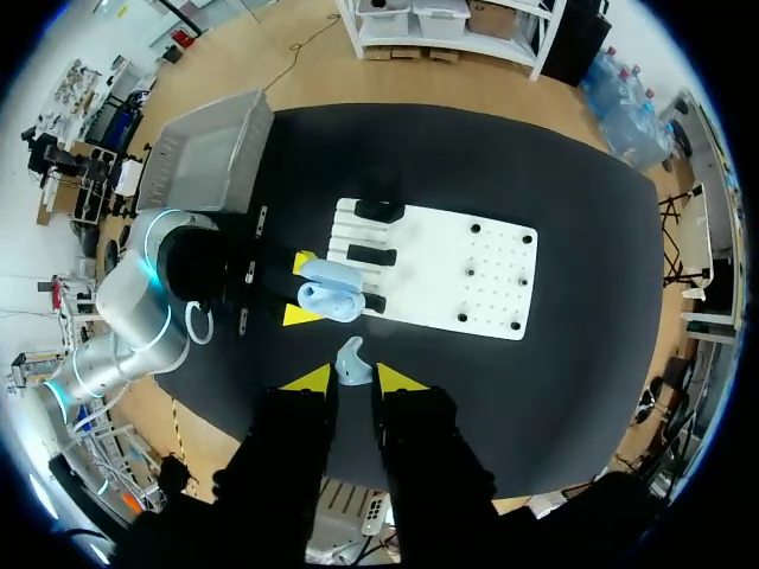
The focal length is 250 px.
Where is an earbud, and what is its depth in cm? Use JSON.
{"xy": [352, 362], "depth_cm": 10.2}
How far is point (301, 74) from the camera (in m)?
1.27
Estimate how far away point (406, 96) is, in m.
1.12
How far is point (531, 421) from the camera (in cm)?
28.4
